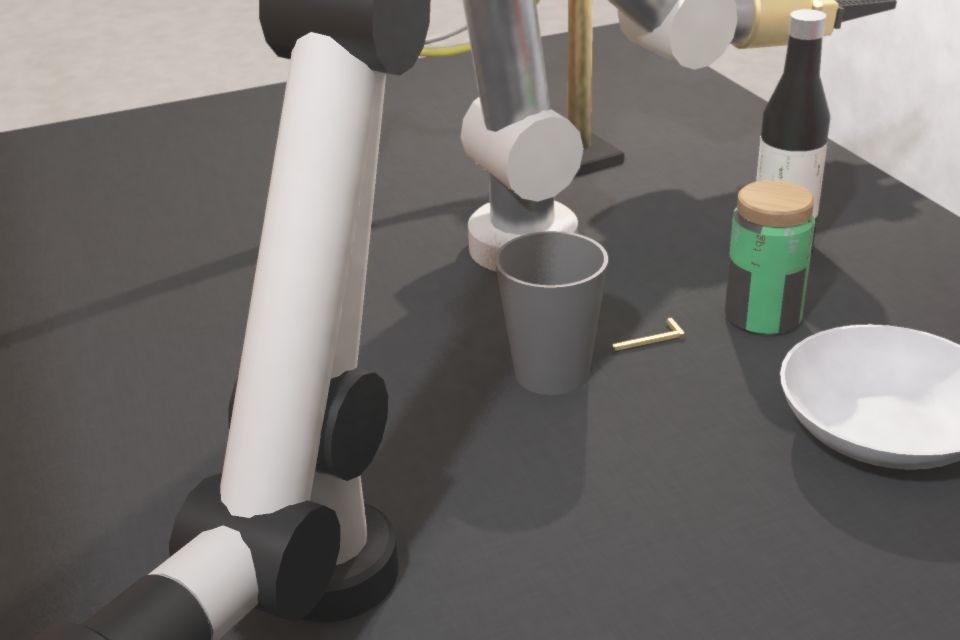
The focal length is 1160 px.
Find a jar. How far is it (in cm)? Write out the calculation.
Pixel: (769, 257)
Edges: (762, 334), (777, 180)
Size in pixels = sqrt((777 - 762)^2 + (334 - 180)^2) = 155 px
Actual size ≈ 13.2 cm
Depth = focal length * actual size / size in pixels = 1160 * 13.2 / 155 = 98.8 cm
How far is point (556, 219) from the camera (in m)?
1.129
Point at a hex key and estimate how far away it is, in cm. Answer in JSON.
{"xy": [652, 339], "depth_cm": 100.0}
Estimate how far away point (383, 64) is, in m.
0.631
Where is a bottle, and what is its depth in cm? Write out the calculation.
Pixel: (798, 112)
Edges: (762, 125), (827, 133)
Size in pixels = sqrt((827 - 762)^2 + (133 - 125)^2) = 65 px
Actual size ≈ 5.7 cm
Depth = focal length * actual size / size in pixels = 1160 * 5.7 / 65 = 101.7 cm
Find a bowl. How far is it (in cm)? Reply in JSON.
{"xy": [878, 394], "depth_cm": 92.4}
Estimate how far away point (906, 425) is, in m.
0.891
